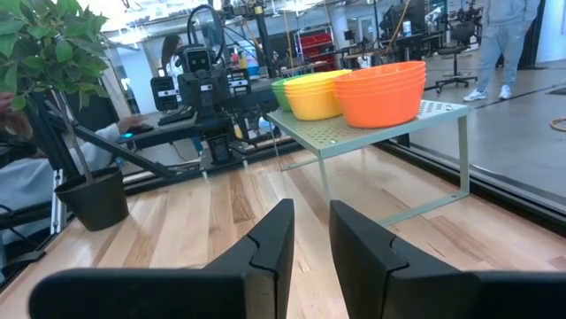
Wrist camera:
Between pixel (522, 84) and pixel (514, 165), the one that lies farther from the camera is pixel (522, 84).
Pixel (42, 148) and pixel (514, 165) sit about 2.2 m from each other.
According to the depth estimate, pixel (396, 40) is 3.1 m from the camera.
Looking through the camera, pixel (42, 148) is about 0.6 m away.
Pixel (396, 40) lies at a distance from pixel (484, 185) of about 3.1 m.
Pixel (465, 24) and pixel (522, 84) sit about 0.9 m from each other.
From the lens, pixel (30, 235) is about 0.7 m away.
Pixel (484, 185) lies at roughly 0.4 m from the camera.
